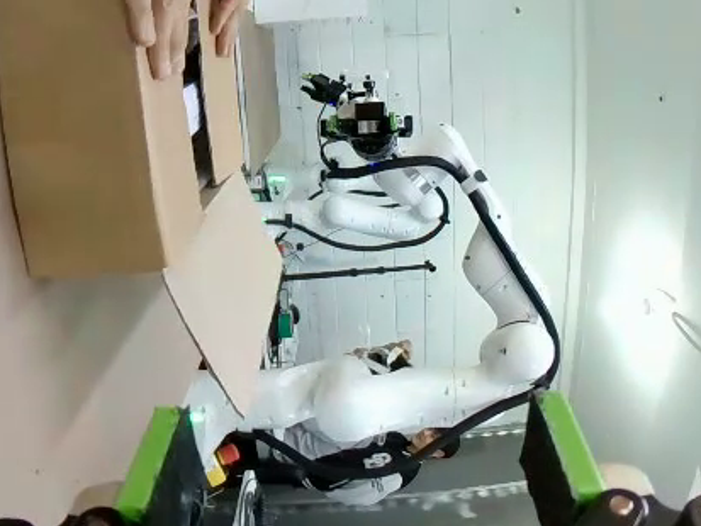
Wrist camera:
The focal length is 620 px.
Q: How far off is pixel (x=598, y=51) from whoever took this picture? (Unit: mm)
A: Around 2981 millimetres.
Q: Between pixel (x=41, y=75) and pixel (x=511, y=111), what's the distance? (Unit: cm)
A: Looks like 327.0 centimetres.
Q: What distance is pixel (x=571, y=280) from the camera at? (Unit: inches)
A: Its depth is about 144.9 inches.
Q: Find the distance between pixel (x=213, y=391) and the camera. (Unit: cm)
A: Approximately 104.4 centimetres.
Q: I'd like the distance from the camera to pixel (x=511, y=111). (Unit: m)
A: It's about 3.326 metres away.
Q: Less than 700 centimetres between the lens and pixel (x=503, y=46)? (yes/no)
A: yes
